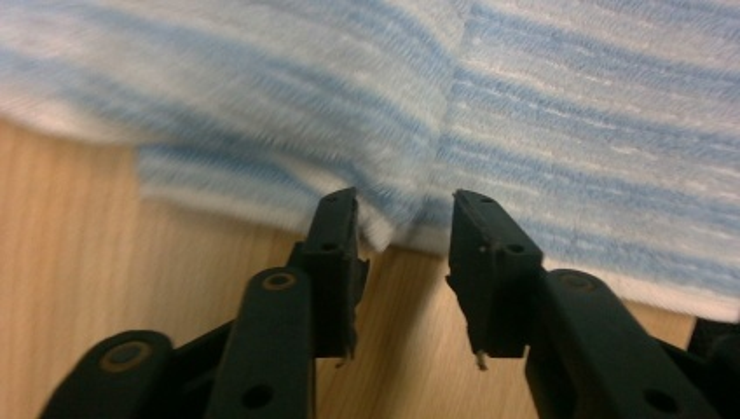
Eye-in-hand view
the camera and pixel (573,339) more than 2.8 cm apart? Yes.
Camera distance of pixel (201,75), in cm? ~11.4 cm.
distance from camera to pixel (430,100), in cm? ~10.9 cm.
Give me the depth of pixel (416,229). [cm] ~11.3 cm.
